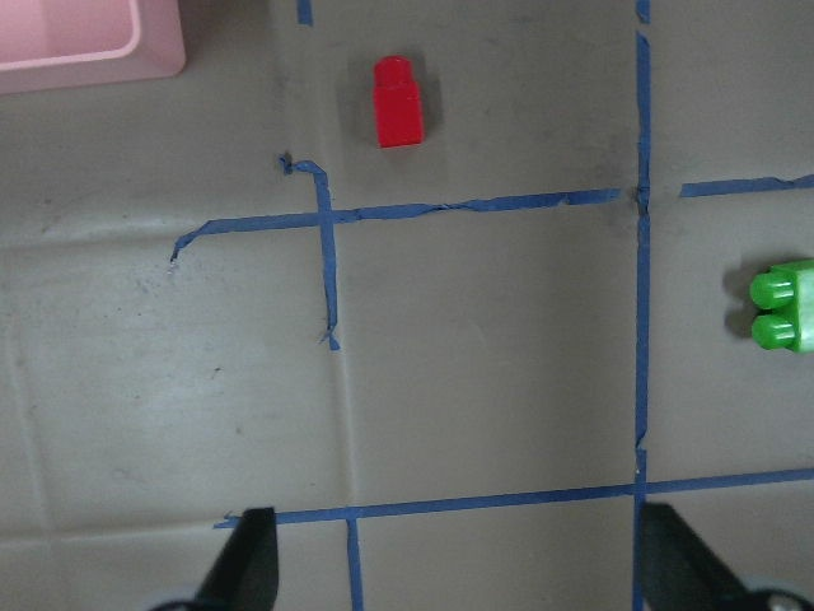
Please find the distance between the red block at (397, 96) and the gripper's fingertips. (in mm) 309 mm
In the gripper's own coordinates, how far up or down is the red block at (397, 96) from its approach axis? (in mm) up: 171 mm
